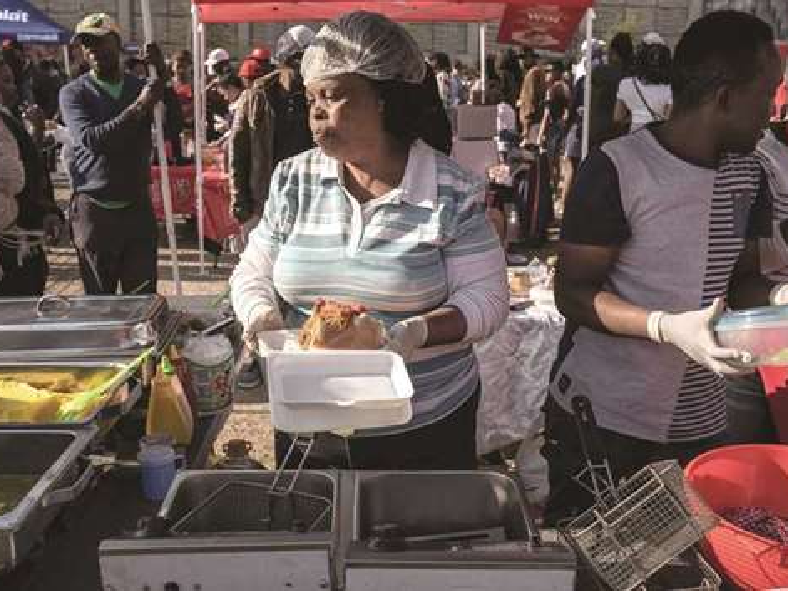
**Depth to the white latex glove at pixel (x=700, y=339), please. Tell me briefly.**
It's about 1.92 m away.

**Roughly how much farther back than the kota sandwich at pixel (x=340, y=328) is the plastic condiment bottle at pixel (x=169, y=405)? Tell me briefly.**
Something like 0.48 m.

**I want to know how far the plastic condiment bottle at pixel (x=169, y=405) is from the kota sandwich at pixel (x=340, y=328). Tell me briefly.**
Roughly 0.61 m.

